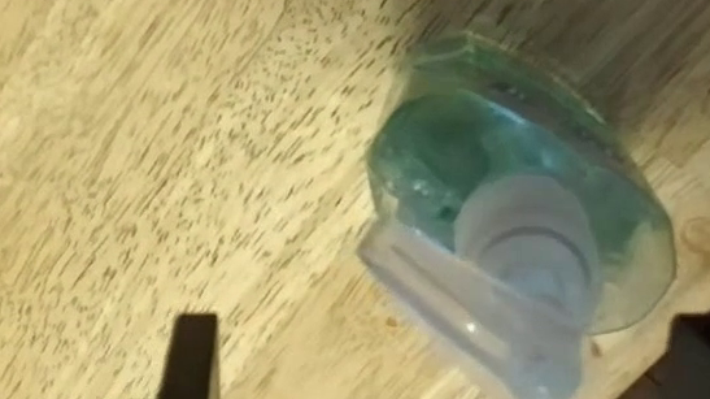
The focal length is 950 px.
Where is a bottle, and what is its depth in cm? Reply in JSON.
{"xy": [518, 238], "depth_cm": 17.4}
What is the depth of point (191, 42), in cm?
31.2
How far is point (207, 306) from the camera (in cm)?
34.2
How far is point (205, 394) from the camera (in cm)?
13.2
